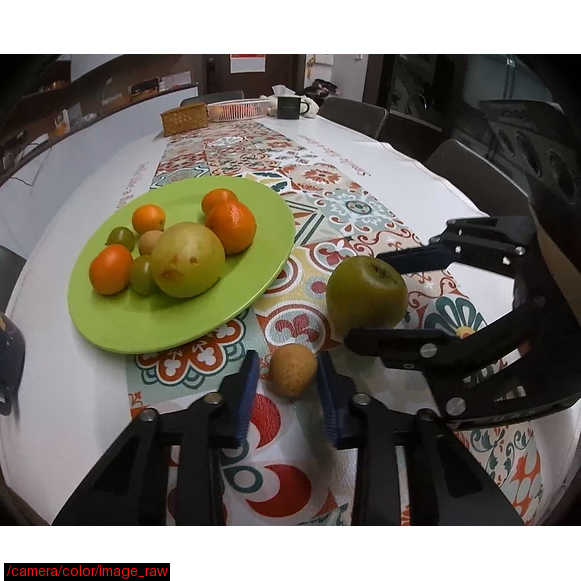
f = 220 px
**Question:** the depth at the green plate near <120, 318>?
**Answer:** About 123 millimetres

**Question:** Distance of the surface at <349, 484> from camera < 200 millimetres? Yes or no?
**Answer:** Yes

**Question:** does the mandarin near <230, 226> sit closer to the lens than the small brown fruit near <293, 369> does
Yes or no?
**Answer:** No

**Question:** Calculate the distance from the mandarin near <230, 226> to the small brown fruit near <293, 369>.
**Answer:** About 104 millimetres

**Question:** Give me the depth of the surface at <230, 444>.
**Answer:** About 66 millimetres

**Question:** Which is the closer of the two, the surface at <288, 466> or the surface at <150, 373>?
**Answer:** The surface at <288, 466>

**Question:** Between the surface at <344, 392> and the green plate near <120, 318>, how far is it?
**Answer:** About 147 millimetres

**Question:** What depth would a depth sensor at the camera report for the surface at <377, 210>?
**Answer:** About 235 millimetres

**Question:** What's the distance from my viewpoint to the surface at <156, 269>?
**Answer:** About 111 millimetres

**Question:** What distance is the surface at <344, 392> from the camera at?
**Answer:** About 87 millimetres

